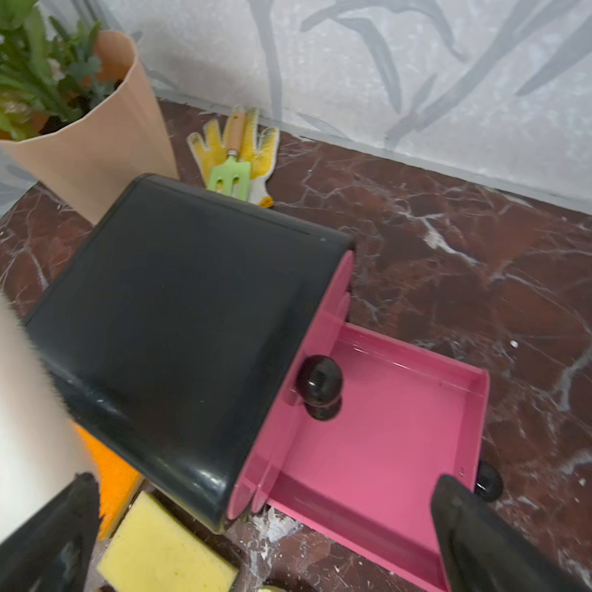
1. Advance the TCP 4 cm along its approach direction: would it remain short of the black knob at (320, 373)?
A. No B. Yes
B
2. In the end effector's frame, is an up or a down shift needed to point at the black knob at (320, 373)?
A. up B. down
B
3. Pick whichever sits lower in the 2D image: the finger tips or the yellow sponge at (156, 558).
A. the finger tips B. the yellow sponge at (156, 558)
B
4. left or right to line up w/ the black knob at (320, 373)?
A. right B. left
A
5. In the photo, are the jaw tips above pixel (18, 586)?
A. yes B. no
A
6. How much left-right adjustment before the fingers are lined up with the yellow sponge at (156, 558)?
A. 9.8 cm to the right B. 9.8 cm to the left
B
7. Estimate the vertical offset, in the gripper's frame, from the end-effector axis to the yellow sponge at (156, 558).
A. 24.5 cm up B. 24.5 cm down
B
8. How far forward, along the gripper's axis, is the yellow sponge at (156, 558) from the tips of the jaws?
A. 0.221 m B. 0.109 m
B
